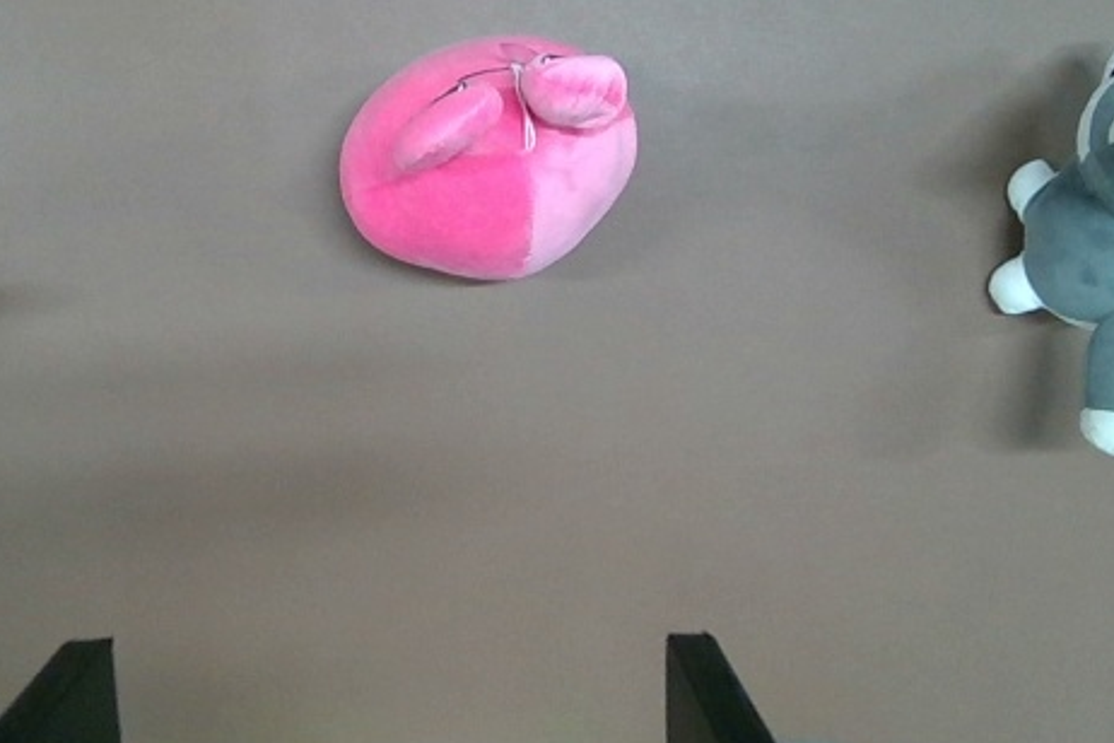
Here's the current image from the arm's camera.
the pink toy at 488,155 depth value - 21.7 inches
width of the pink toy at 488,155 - 7.4 inches
